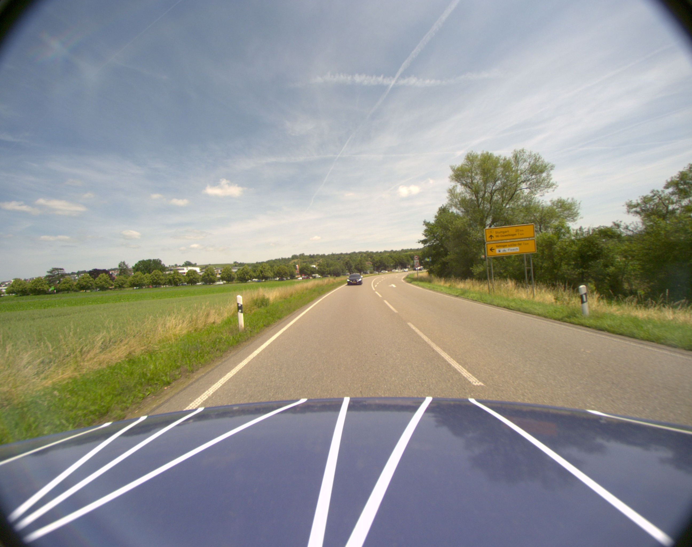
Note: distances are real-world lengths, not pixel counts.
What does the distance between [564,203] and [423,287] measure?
21.3 m

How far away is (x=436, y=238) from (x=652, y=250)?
33946mm

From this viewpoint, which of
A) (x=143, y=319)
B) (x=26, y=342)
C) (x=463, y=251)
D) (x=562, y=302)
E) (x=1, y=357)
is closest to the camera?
(x=1, y=357)

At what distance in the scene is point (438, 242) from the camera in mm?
45324

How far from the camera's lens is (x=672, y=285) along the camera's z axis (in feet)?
37.5

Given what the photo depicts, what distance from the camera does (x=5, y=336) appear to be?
8582mm

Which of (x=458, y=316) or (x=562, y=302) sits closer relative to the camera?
(x=458, y=316)

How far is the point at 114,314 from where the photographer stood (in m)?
13.8

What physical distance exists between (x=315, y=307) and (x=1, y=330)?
46.1ft

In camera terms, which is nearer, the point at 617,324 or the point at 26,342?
the point at 617,324

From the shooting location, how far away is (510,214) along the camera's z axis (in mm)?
25888

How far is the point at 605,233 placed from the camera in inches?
610

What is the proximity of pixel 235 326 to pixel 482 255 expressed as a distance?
25.9 meters

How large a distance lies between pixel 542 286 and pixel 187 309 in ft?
79.5

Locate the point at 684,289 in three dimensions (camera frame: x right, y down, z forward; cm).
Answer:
(1562, 62, 1125)

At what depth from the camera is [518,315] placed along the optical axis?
8.52 meters

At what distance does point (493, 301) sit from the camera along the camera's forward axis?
1097 centimetres

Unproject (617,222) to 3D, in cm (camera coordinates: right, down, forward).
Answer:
(1577, -311, 1417)

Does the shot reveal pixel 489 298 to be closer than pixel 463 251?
Yes

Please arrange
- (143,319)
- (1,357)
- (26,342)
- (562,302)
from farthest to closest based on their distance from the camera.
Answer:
1. (143,319)
2. (562,302)
3. (26,342)
4. (1,357)

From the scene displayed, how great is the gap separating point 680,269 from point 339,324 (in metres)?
16.1

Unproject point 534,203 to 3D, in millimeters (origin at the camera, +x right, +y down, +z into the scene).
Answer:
(21408, -8247, 27812)

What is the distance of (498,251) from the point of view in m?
13.1
